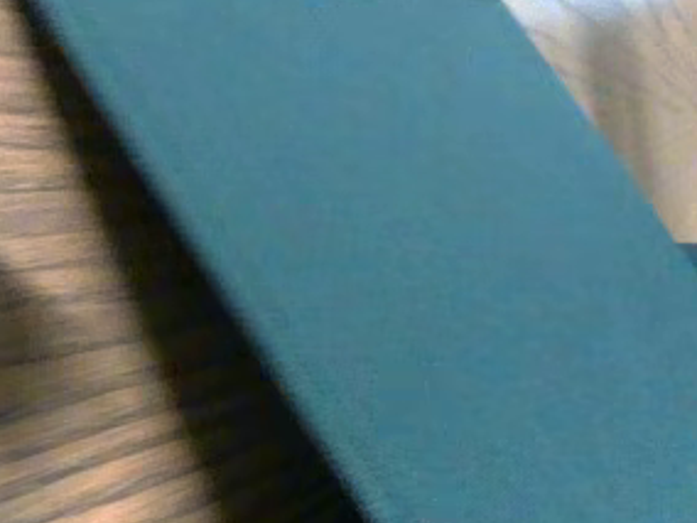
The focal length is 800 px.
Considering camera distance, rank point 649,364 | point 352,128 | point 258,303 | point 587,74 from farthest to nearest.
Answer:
point 587,74
point 649,364
point 352,128
point 258,303

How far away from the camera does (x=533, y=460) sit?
13.1 cm

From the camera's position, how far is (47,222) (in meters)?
0.122

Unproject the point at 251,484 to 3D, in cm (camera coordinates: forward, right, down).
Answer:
(15.4, -1.9, 4.4)

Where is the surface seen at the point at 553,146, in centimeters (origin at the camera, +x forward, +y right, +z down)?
(23.2, 5.7, -3.2)

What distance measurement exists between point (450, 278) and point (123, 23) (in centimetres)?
7.0

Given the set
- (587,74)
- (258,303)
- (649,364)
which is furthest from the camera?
(587,74)

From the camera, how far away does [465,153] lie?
184 mm

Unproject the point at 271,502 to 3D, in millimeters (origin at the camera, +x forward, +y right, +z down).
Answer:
(158, -16, 49)

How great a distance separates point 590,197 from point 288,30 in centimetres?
10.7

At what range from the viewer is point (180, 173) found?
4.52 inches

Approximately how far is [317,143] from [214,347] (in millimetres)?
43

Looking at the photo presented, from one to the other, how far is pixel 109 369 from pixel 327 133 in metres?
0.057

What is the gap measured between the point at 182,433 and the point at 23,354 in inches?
1.40

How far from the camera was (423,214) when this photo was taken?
155 millimetres

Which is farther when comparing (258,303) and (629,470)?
(629,470)

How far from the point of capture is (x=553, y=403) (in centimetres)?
14.6

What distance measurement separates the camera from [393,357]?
12.1 centimetres

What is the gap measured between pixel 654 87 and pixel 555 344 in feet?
1.306

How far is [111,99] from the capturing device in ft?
0.378

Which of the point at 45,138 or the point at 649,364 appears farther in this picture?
the point at 649,364

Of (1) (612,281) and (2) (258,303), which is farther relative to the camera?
(1) (612,281)

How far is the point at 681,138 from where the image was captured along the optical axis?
1.839 feet
